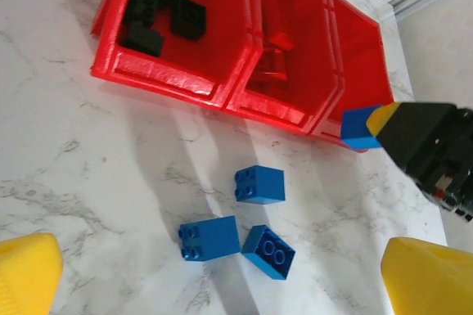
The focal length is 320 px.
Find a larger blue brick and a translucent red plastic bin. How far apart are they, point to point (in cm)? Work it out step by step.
Larger blue brick: at (213, 239), depth ≈ 26.1 cm
Translucent red plastic bin: at (323, 47), depth ≈ 36.0 cm
Offset across the image ≈ 22.5 cm
Depth offset = 36.0 - 26.1 = 9.9 cm
Distance = √(offset across the image² + depth offset²) = √(22.5² + 9.9²) = 24.6 cm
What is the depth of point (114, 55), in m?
0.239
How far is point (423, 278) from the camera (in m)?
0.077
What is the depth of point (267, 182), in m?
0.312
